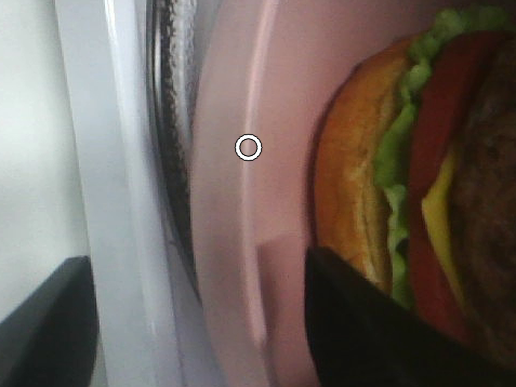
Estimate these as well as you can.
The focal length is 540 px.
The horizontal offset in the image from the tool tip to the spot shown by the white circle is 0.5 centimetres right.
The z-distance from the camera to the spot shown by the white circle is 10.2 centimetres.
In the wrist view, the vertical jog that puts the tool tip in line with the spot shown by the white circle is 4.2 centimetres up.
